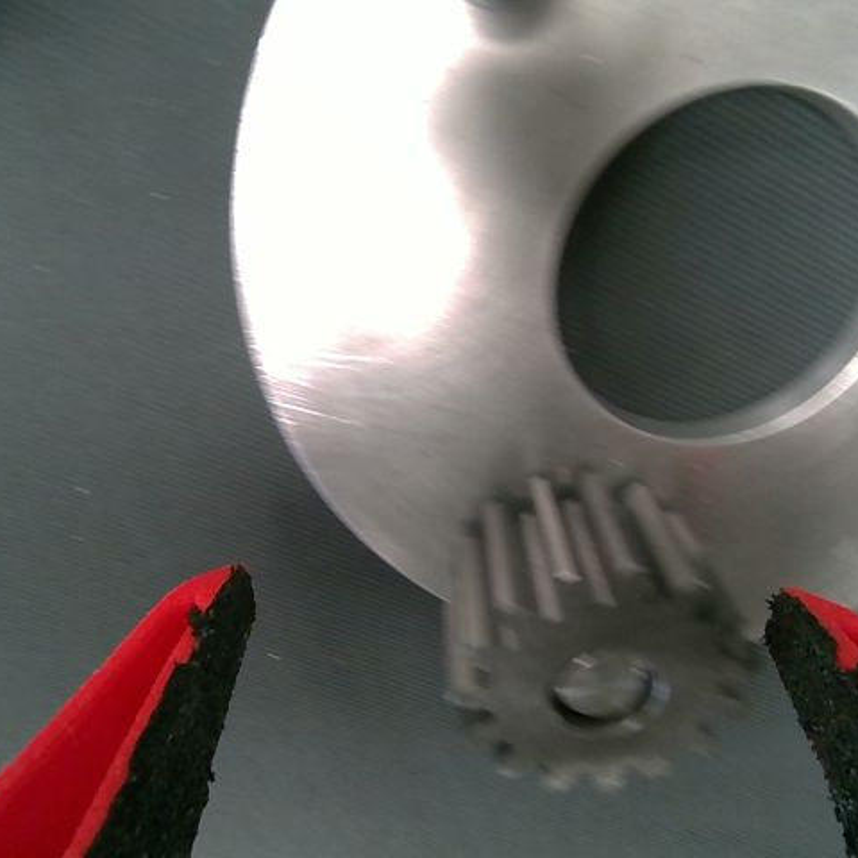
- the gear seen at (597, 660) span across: 3.8 cm.
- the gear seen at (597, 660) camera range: 9.3 cm.
